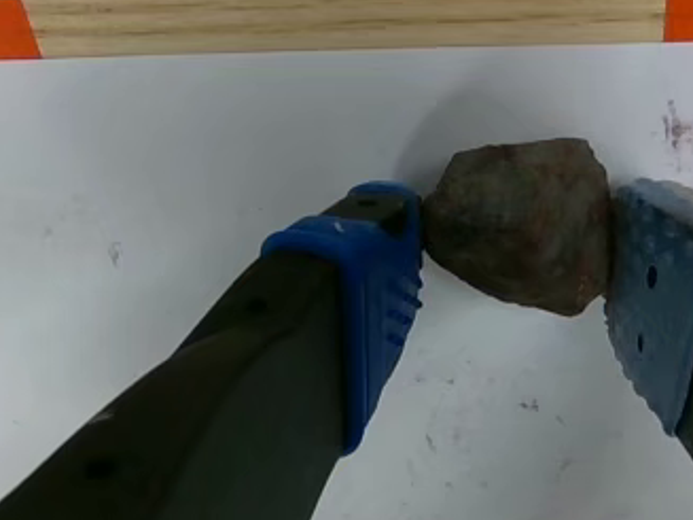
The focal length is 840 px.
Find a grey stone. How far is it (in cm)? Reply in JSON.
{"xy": [518, 213], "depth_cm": 12.2}
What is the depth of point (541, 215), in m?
0.122
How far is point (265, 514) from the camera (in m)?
0.097
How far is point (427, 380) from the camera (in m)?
0.133
